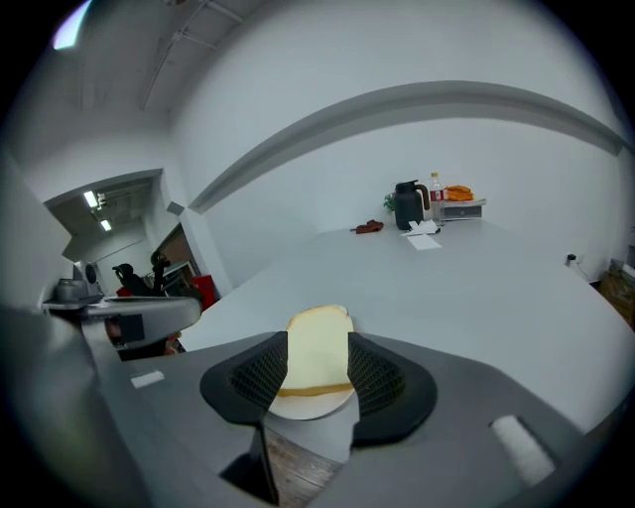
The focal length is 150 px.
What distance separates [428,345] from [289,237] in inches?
45.18

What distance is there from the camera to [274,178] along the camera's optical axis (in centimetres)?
104.7

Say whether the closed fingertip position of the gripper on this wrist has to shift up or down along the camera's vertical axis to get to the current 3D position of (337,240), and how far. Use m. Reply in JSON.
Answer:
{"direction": "up", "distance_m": 0.132}

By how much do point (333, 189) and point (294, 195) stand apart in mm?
305

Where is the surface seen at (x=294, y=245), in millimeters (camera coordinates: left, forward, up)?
(188, 1210, 89)

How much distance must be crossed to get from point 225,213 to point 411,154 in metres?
1.707

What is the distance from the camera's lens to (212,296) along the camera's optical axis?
1.720m

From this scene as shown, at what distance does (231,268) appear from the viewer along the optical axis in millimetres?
1792

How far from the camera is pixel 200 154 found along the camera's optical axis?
1.095 meters

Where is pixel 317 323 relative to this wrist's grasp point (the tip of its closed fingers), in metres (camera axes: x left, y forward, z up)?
(-0.007, 0.098, -0.044)

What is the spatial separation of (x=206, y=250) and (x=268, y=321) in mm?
2005

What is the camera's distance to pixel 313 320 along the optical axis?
21.0 cm

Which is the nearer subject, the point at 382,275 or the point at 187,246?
the point at 382,275

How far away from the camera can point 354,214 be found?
91.5cm

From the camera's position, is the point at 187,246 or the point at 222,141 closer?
the point at 222,141

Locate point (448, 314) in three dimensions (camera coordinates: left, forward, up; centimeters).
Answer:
(-20.4, 17.8, -8.9)

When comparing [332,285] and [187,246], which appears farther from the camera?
[187,246]

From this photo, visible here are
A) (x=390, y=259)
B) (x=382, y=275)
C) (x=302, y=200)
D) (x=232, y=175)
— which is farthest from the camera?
(x=232, y=175)

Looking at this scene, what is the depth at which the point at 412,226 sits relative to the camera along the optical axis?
56.1 cm

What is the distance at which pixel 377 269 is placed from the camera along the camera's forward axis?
0.370 meters

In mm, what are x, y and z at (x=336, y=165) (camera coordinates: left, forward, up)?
(-122, 837, 565)

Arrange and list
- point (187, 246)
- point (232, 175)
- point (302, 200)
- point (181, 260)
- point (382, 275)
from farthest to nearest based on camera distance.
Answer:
point (181, 260) → point (187, 246) → point (232, 175) → point (302, 200) → point (382, 275)

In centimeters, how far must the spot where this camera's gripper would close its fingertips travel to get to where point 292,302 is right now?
23.9

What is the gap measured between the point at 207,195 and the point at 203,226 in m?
0.464

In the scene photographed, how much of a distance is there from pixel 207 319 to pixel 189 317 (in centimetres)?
30.8

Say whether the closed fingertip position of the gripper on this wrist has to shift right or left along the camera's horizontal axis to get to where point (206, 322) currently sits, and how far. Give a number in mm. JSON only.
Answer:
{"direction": "left", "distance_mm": 283}

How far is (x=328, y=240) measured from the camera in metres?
0.781
